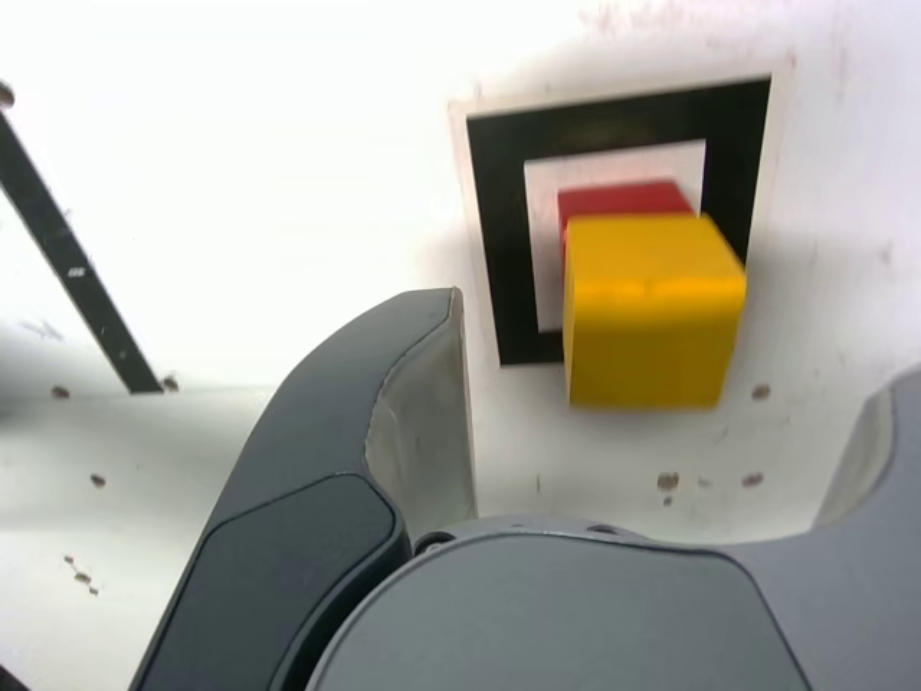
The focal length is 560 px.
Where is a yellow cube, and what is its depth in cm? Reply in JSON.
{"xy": [651, 307], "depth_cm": 13.4}
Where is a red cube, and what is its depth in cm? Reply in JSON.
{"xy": [616, 200], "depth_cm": 19.0}
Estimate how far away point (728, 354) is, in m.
0.139
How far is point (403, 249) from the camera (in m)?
0.222
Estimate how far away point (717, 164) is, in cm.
19.1
